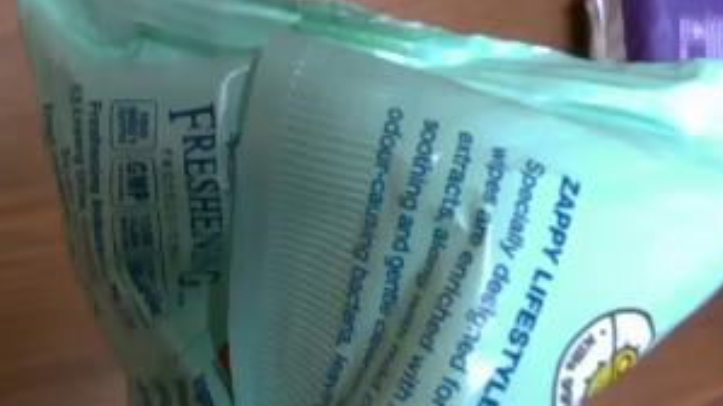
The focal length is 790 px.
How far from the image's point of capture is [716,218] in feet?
0.234

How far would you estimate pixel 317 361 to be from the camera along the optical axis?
0.225 feet

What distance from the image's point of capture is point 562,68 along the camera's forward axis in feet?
0.269

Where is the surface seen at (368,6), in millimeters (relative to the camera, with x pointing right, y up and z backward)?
(3, 88, -348)

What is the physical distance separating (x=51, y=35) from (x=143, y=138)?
20 millimetres

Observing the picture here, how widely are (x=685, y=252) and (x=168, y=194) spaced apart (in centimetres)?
4.7

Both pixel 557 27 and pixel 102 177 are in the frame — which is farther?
pixel 557 27

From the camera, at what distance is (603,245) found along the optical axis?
0.216ft

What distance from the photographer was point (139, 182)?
7.6cm

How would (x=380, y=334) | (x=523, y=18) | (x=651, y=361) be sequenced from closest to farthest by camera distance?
(x=380, y=334), (x=523, y=18), (x=651, y=361)

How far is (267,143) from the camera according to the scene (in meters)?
0.071

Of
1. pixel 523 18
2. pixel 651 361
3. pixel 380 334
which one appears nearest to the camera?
pixel 380 334

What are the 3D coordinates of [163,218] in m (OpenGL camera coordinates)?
(-0.019, -0.001, -0.075)

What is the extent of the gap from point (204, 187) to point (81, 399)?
0.284 m

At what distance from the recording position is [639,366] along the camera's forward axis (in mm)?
403

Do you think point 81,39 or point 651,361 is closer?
point 81,39

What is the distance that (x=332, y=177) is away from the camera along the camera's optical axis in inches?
2.67

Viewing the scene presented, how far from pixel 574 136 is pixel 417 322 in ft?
0.067

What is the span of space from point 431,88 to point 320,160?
0.037ft

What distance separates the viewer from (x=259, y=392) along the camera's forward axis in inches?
2.81

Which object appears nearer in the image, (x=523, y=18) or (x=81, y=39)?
(x=81, y=39)

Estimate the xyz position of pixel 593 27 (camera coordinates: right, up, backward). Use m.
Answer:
(0.104, 0.080, -0.361)
